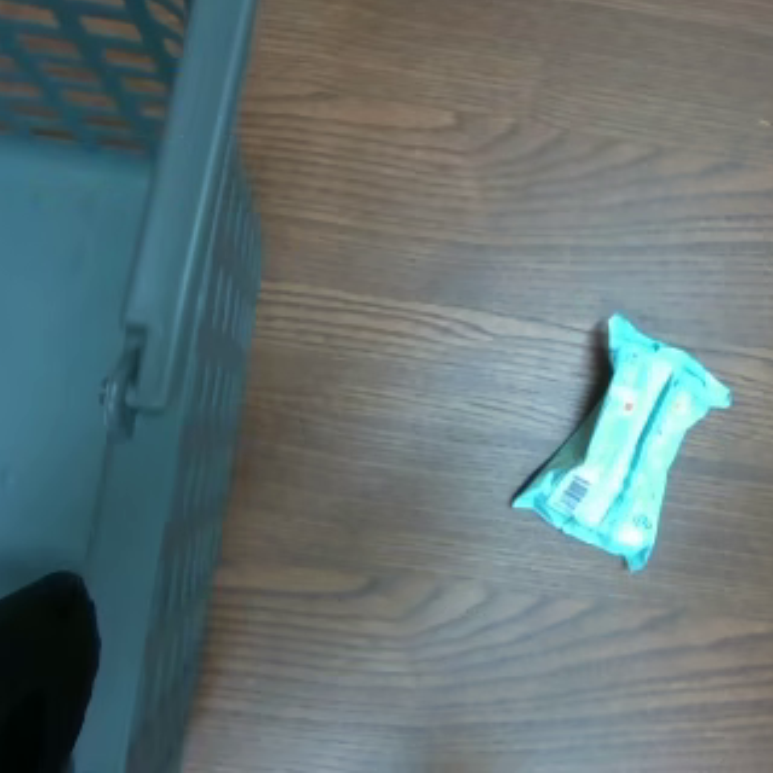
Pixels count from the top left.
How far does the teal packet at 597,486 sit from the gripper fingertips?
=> About 35.5 centimeters.
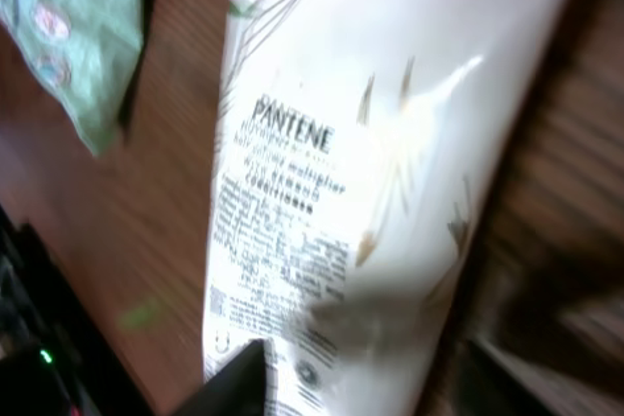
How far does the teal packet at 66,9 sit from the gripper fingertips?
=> About 15.1 centimeters.
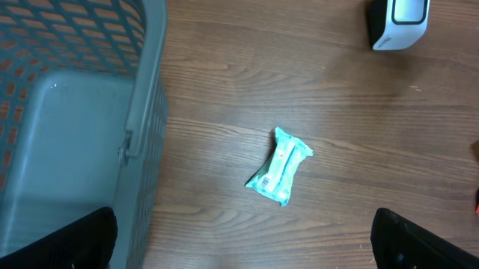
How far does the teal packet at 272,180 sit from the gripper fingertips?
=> About 35.5 centimeters.
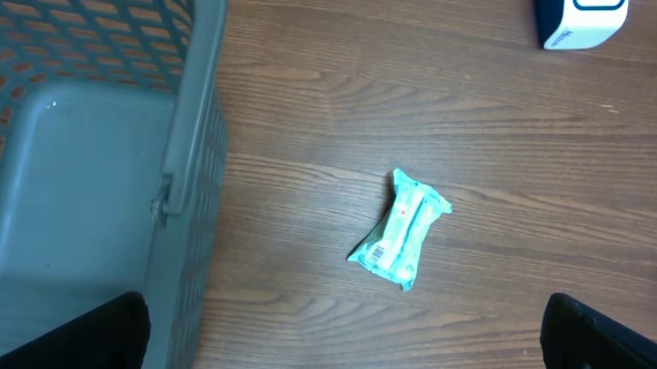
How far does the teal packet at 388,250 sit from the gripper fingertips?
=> About 35.5 centimeters.
